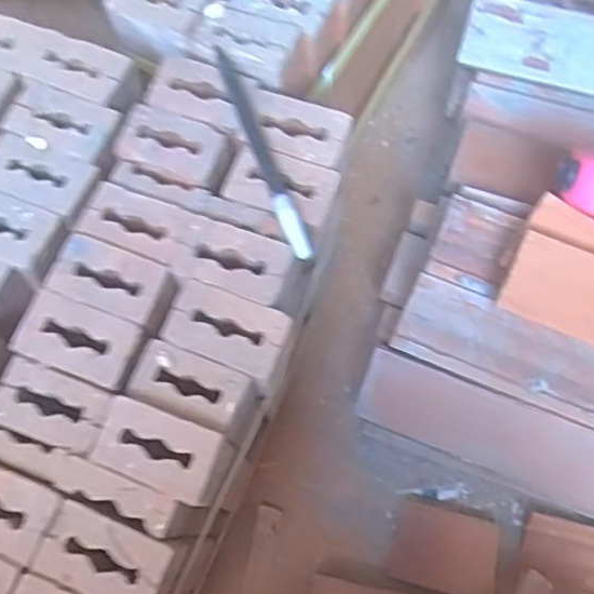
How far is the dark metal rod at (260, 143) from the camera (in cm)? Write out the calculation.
Endpoints: (220, 47), (304, 261)
Real span ≈ 13.6 cm
Span in pixels = √((304 − 220)² + (261 − 47)²) = 230 px
Focal length ≈ 680 px
Distance from the camera = focal length × real span / span in pixels = 680 × 13.6 / 230 = 40.2 cm
